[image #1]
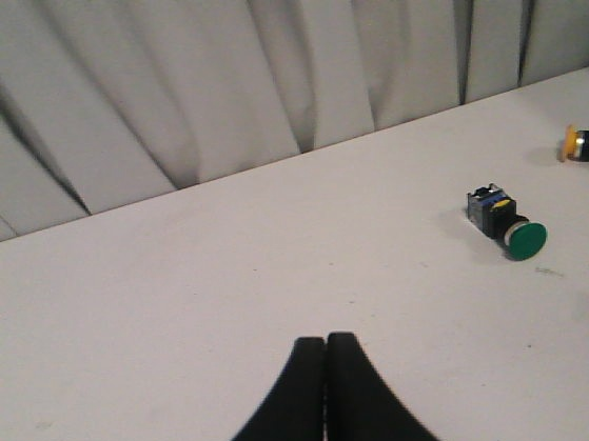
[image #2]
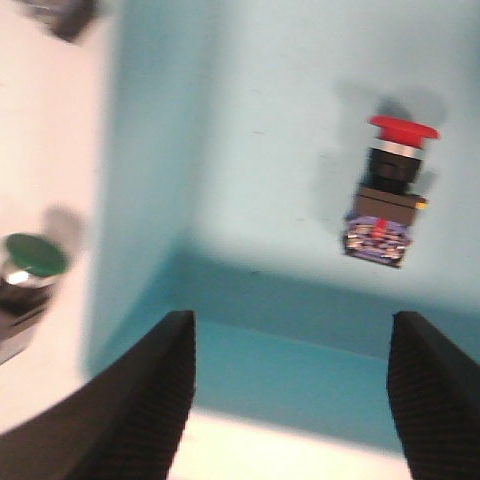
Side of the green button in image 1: right.
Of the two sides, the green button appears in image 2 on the left.
